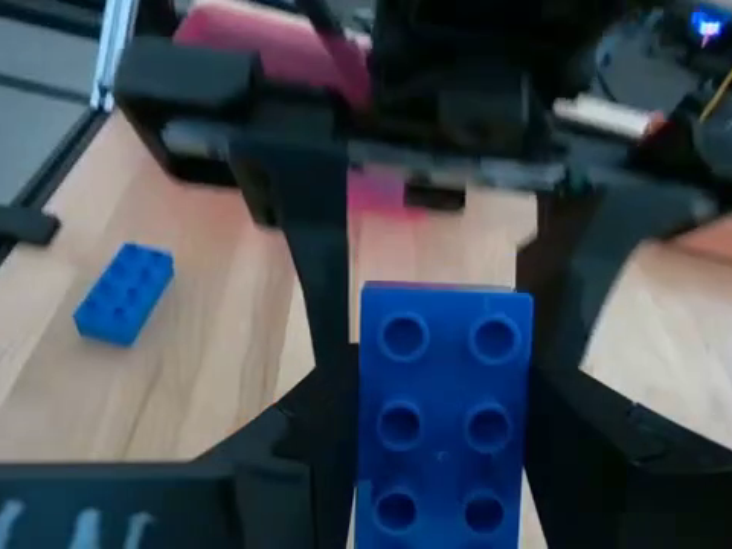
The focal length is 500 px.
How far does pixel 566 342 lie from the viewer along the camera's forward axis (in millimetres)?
125

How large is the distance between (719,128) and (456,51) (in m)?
0.072

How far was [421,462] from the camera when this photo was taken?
0.089 m

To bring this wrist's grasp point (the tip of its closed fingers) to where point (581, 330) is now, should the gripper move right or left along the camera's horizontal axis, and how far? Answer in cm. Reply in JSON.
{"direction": "right", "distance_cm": 4.1}

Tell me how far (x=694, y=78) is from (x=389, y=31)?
402.7cm

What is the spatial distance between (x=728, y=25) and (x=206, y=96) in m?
4.163

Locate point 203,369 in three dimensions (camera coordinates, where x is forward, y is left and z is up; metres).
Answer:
(0.298, 0.097, -0.057)

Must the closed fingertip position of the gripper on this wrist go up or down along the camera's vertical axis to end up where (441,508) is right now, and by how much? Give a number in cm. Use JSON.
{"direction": "down", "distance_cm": 2.4}

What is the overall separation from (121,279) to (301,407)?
0.270 m

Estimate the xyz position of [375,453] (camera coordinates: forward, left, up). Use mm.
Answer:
(90, -2, -33)

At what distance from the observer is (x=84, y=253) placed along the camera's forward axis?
1.094 ft

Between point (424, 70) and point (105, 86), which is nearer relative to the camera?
point (424, 70)

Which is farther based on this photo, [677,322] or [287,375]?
[677,322]

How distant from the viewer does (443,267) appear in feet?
1.330

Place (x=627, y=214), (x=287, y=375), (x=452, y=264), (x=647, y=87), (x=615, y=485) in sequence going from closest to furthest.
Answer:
1. (x=615, y=485)
2. (x=627, y=214)
3. (x=287, y=375)
4. (x=452, y=264)
5. (x=647, y=87)

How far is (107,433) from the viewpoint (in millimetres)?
263

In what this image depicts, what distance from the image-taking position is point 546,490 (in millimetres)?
80

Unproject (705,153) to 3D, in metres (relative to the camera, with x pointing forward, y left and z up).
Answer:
(0.123, -0.088, 0.031)

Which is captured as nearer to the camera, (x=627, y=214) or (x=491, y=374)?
(x=491, y=374)

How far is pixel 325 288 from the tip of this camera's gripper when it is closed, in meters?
0.033

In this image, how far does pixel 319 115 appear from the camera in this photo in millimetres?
127

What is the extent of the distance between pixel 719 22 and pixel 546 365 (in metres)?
4.207

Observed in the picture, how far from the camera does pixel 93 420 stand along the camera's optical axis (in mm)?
266

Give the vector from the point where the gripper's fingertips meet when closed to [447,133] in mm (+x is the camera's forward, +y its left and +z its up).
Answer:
(27, -8, 58)

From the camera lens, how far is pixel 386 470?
3.53 inches

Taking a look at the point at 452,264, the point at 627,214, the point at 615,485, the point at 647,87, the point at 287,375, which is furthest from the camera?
the point at 647,87

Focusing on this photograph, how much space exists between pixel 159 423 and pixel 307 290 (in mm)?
193
